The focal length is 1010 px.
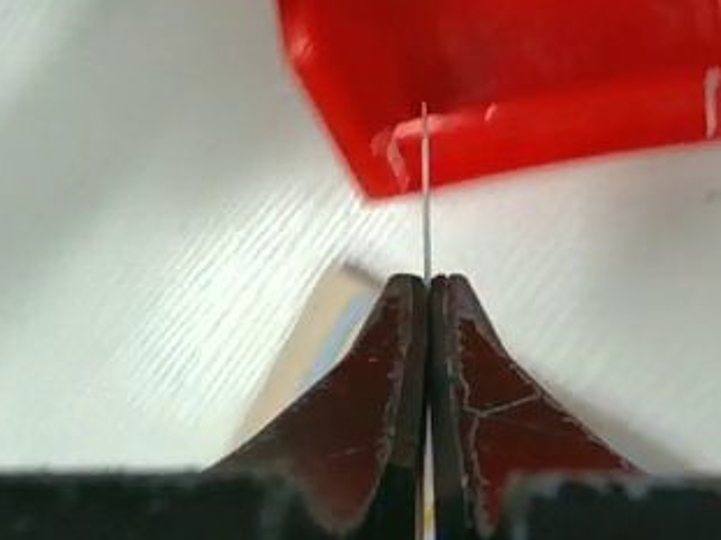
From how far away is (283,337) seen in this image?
0.347m

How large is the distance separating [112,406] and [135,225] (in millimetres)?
65

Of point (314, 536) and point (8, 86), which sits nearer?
point (314, 536)

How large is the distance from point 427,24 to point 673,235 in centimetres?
10.4

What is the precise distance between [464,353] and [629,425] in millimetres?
225

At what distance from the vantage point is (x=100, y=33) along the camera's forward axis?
0.357 m

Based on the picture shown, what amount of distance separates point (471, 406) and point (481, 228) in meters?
0.234

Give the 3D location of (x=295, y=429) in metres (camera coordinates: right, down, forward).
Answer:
(-0.005, 0.014, 0.090)

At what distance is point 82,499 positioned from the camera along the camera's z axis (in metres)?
0.036

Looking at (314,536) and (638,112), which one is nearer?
(314,536)

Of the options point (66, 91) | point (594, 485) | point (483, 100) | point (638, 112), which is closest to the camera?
point (594, 485)

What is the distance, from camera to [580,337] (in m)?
0.319

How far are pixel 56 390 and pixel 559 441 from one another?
12.40 inches

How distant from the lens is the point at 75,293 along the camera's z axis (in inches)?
14.49

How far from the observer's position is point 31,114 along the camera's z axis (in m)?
0.367

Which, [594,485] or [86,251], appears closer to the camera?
[594,485]

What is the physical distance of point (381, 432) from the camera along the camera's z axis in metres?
0.088

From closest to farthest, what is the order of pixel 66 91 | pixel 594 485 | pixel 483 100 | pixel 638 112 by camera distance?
pixel 594 485 → pixel 638 112 → pixel 483 100 → pixel 66 91

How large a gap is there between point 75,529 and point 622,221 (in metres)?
0.293

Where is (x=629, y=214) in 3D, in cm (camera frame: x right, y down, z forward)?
(8.5, -1.8, 31.1)

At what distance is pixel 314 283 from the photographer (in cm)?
34.2

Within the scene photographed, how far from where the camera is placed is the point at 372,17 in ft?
0.961

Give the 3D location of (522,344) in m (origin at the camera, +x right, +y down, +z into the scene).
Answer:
(0.053, 0.024, 0.324)
